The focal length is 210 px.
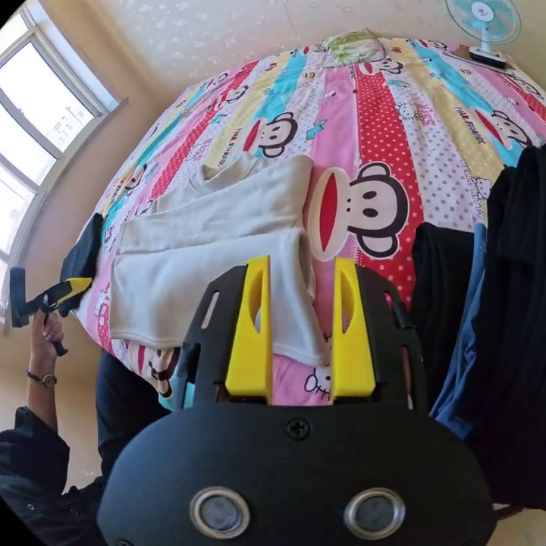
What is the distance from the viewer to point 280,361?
0.32 meters

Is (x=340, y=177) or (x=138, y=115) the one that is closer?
(x=340, y=177)

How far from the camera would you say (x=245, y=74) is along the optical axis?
1.03 m

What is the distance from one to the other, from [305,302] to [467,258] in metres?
0.24

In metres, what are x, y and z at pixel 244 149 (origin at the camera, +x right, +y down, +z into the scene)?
(-0.099, -0.391, 0.615)

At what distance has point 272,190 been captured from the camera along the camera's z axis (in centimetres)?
44.2

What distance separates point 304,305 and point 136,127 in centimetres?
247.2

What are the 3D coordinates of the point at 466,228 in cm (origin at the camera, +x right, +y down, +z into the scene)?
(34.8, -7.8, 27.8)

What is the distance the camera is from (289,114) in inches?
24.29

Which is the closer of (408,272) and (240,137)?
(408,272)

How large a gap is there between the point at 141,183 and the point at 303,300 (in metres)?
0.98

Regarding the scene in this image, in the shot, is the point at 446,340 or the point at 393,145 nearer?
the point at 446,340

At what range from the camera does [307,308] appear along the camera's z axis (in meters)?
0.31

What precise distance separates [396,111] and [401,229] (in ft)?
1.35

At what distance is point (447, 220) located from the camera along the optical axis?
29.8 cm

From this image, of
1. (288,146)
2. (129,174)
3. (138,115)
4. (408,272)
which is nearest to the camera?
(408,272)

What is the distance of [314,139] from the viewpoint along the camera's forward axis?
0.52 m

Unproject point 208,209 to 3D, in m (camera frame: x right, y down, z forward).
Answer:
(-0.168, -0.161, 0.526)

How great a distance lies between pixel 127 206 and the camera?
0.83 metres

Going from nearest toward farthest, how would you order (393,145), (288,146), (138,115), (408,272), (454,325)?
(454,325) < (408,272) < (393,145) < (288,146) < (138,115)

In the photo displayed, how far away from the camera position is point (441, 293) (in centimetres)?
21.6

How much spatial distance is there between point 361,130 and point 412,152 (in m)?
0.16

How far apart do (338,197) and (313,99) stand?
0.52 meters
